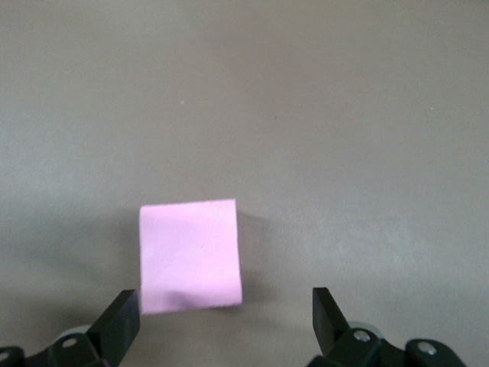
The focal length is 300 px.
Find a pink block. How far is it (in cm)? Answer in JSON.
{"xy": [189, 238], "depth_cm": 18.3}
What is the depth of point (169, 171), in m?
0.25
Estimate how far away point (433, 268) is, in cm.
24.7
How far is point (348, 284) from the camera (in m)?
0.24
